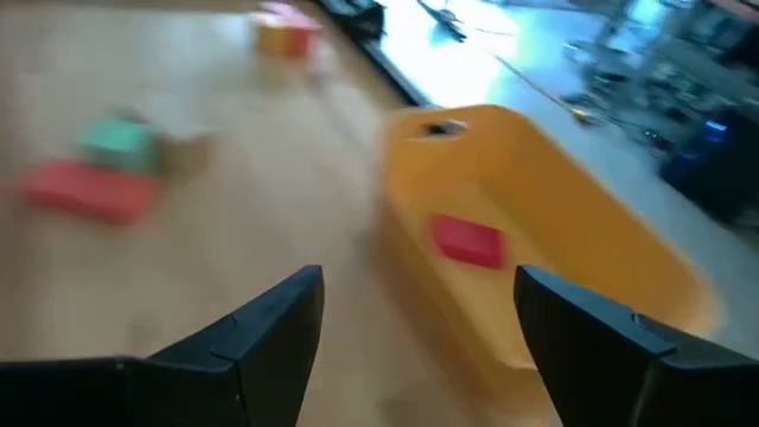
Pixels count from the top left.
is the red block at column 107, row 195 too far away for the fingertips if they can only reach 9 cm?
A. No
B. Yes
B
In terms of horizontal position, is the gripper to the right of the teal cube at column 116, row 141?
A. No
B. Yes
B
